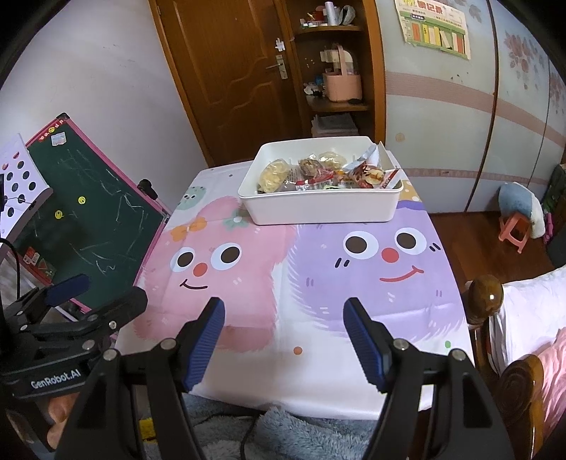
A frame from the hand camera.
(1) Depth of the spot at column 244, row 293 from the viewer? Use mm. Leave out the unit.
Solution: 361
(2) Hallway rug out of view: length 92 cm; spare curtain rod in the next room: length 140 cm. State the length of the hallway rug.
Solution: The hallway rug is 92 cm long.
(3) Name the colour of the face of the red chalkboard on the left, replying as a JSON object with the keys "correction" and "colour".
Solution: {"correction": "The chalkboard's face is not red; only its edging is reddish-pink.", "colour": "dark green"}
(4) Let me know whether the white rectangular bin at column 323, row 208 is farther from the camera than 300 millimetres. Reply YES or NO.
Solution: YES
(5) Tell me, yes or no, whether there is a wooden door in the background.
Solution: Yes, there is.
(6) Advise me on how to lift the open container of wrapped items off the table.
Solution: Hold it by both ends and keep it level so the packets inside don't spill out.
